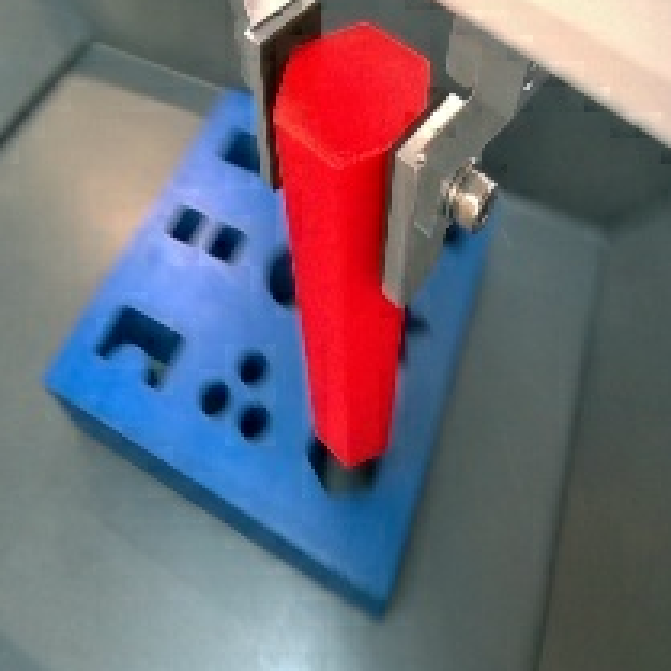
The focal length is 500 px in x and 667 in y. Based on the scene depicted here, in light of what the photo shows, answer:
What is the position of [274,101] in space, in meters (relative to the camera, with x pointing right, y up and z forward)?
(-0.016, 0.045, 0.125)

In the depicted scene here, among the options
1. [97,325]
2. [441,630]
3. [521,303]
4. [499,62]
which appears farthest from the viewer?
[521,303]

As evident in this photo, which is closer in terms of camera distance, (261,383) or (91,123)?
(261,383)

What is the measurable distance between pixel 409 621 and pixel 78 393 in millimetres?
219

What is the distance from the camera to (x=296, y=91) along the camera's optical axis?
0.116 metres

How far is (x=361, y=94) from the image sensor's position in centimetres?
11.5

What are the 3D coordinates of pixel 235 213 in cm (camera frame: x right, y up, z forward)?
(-7.1, 6.5, 35.2)

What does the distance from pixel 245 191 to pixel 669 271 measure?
289mm

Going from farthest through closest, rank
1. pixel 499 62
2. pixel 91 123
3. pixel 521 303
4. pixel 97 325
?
pixel 91 123 → pixel 521 303 → pixel 97 325 → pixel 499 62

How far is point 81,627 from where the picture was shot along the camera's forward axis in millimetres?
290

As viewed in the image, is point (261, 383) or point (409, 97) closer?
point (409, 97)

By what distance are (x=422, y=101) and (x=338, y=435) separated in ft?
0.380

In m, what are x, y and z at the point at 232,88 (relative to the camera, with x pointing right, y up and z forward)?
(-0.102, 0.184, 0.488)

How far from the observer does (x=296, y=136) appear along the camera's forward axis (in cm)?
11.2

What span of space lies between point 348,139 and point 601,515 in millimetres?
255

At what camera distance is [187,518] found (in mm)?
315

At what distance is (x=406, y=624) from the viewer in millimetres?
289

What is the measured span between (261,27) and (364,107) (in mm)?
30

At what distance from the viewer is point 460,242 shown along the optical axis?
345mm

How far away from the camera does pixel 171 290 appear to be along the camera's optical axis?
0.326 metres

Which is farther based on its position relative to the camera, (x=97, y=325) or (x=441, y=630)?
(x=97, y=325)

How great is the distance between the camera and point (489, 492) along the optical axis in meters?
0.319

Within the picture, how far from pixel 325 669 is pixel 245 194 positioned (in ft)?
0.780
